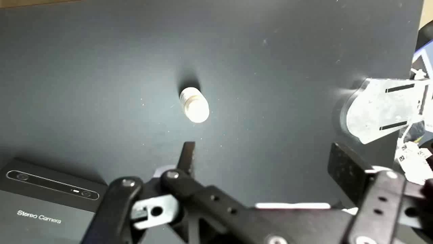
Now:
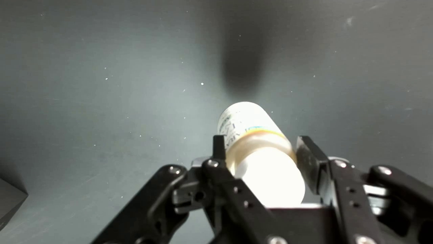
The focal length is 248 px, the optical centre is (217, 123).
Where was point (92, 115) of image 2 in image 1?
[139, 127]
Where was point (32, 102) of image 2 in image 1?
[102, 129]
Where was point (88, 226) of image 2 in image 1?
hidden
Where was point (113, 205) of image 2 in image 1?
hidden
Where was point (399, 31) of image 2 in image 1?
[291, 39]
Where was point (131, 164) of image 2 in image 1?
[166, 149]
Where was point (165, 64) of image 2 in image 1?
[174, 88]
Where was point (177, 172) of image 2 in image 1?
on the gripper
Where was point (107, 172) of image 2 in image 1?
[153, 158]
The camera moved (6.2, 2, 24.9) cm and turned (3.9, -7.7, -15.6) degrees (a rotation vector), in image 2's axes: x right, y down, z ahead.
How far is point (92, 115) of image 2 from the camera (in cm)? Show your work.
Same point in image 1: (139, 127)
Lens distortion: small
Without the rotation = (139, 127) rotated by (-3.9, 7.7, 15.6) degrees = (173, 127)
Disparity in x = 173 - 92 = 81 px
Pixels from centre = 173 - 217 = -44 px
Depth = (focal length * move right - pixels from centre * move ahead) / disparity = (248 * 6.2 - (-44) * 24.9) / 81 = (1537.6 - (-1095.6)) / 81 = 2633.2 / 81 = 32.5 cm
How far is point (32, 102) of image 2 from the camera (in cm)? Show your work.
Same point in image 1: (102, 129)
Lens distortion: small
Without the rotation = (102, 129) rotated by (-3.9, 7.7, 15.6) degrees = (140, 120)
Disparity in x = 140 - 32 = 108 px
Pixels from centre = 140 - 217 = -77 px
Depth = (focal length * move right - pixels from centre * move ahead) / disparity = (248 * 6.2 - (-77) * 24.9) / 108 = (1537.6 - (-1917.3)) / 108 = 3454.9 / 108 = 32.0 cm
